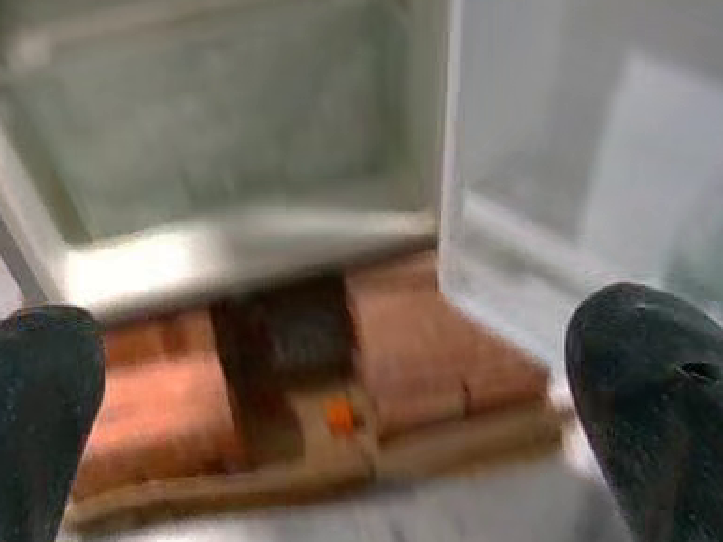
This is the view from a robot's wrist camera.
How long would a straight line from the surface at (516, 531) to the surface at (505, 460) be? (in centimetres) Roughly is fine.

approx. 8 cm

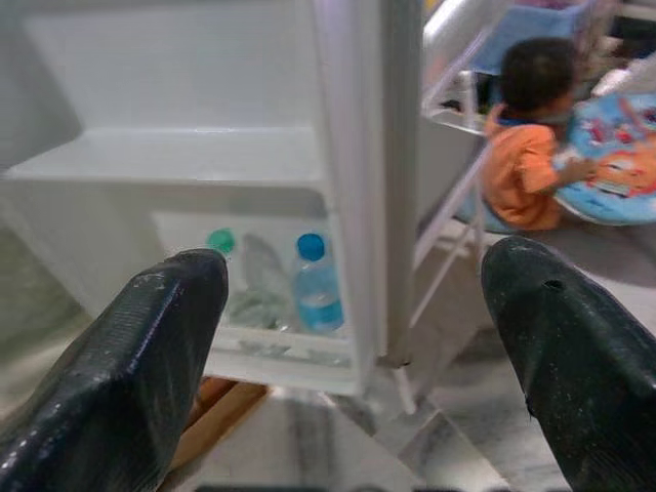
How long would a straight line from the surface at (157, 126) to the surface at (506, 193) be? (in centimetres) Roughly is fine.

approx. 105 cm

